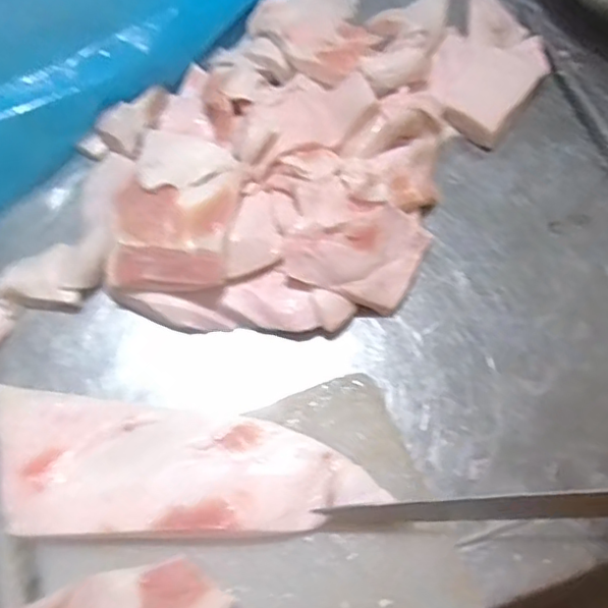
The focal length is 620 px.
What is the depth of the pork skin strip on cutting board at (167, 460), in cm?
50.5
